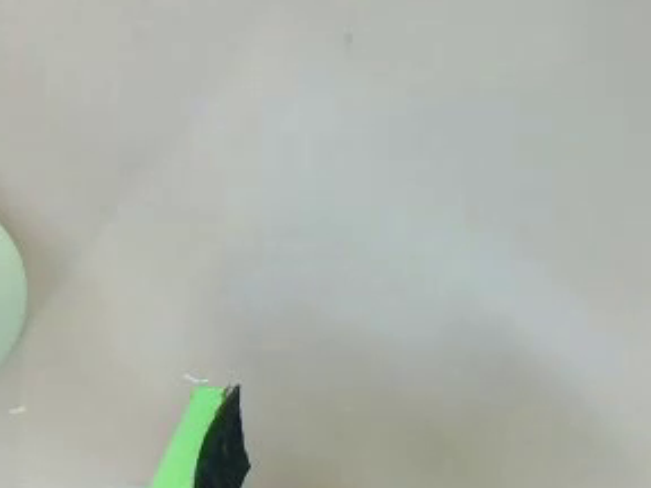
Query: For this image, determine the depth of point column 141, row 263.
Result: The camera is 27.1 cm from point column 141, row 263.
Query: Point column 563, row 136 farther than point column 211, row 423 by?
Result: That's about 15.2 cm.
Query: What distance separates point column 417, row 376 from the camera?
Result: The depth is 27.0 cm.
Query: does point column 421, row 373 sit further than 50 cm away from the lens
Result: no
